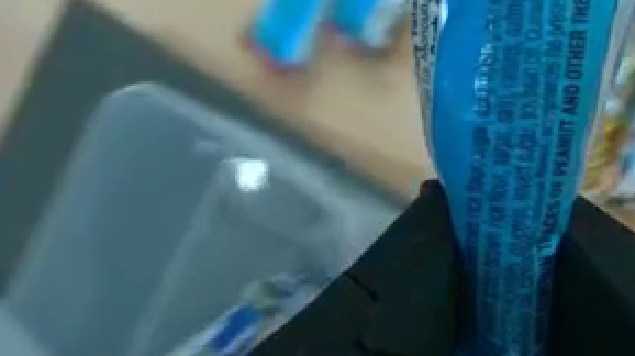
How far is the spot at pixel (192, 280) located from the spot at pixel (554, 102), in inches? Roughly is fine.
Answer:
13 inches.
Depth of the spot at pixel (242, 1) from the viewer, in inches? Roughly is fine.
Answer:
15 inches.
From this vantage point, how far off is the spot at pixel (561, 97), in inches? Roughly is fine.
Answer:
3 inches.
